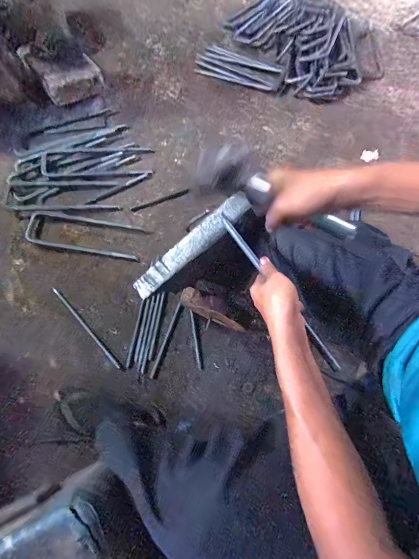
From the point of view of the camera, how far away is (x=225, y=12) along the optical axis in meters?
1.27

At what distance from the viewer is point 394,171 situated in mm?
310

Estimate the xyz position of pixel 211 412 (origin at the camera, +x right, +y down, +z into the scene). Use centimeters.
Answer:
(0.4, 33.0, 69.2)

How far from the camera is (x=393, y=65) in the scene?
1.10 m

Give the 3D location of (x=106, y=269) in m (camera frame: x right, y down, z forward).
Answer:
(-0.308, -0.030, 0.834)

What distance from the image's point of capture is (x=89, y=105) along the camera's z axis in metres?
1.01

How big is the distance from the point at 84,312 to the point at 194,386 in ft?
1.22

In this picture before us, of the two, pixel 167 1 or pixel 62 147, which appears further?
pixel 167 1

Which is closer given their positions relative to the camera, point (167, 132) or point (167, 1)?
point (167, 132)

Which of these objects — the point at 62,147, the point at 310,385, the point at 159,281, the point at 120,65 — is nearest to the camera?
the point at 310,385

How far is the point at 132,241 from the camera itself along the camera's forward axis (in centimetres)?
85.2

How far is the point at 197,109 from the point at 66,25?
57.9 centimetres

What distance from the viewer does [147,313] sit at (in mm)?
805

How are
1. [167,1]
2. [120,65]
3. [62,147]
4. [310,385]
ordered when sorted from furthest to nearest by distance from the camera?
[167,1], [120,65], [62,147], [310,385]

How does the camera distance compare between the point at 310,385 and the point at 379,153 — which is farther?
the point at 379,153

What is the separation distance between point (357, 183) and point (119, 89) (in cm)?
106.0

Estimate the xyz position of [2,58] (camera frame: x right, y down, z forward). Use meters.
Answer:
(-0.671, -0.715, 0.902)

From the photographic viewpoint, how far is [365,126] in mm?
998

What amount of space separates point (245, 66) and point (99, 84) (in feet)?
1.85

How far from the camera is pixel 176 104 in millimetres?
1053

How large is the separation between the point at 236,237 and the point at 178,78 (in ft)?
3.19

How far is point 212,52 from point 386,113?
72.1 centimetres

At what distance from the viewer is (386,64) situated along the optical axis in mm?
1096
